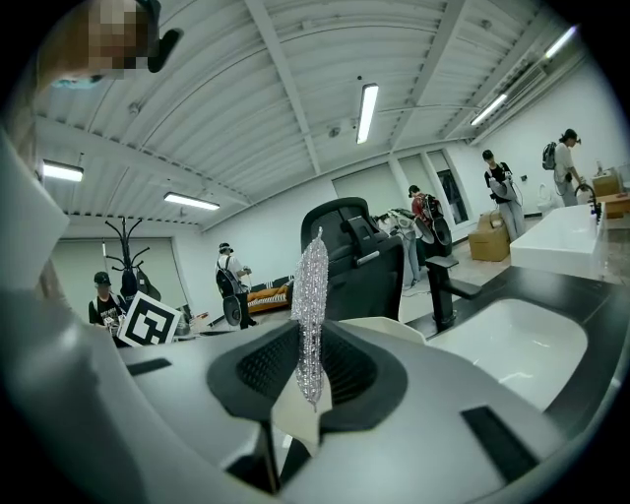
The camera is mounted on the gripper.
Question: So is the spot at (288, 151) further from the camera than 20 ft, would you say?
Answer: no

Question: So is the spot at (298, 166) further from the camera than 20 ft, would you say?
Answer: no

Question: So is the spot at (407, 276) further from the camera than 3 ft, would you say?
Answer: yes

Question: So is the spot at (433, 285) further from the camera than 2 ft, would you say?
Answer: no

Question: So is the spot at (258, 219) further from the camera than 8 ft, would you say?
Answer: yes

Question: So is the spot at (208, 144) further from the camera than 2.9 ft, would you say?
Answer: yes

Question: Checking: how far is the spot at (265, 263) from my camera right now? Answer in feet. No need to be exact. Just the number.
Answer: 12

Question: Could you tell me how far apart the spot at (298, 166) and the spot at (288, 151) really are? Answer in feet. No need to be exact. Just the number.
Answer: 2

